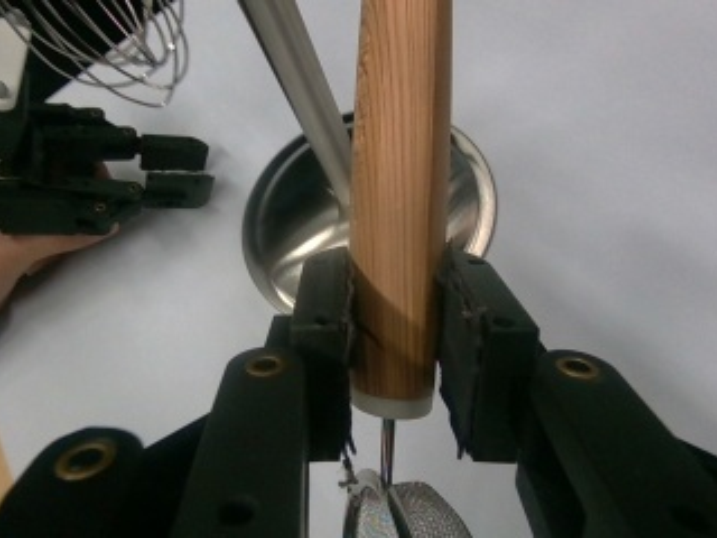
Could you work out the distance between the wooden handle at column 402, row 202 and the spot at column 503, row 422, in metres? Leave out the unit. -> 0.044
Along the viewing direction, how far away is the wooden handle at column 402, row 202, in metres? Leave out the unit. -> 0.096
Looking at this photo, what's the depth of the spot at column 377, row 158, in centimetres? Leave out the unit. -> 9.8
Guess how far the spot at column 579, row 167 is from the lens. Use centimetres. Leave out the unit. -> 26.2
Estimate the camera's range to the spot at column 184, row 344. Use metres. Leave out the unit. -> 0.275
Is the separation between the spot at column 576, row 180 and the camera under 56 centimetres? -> yes
